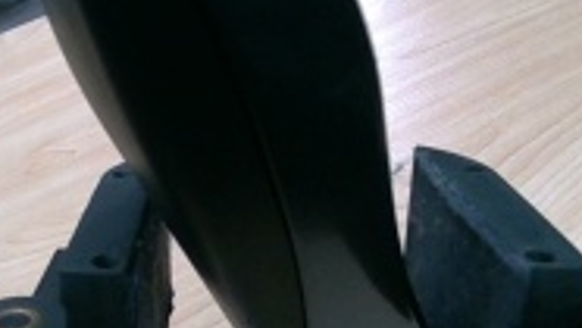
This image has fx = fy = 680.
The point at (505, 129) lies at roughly 0.381 meters from the camera.
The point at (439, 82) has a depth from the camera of 0.418 meters.
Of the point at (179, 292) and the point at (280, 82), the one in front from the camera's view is the point at (280, 82).
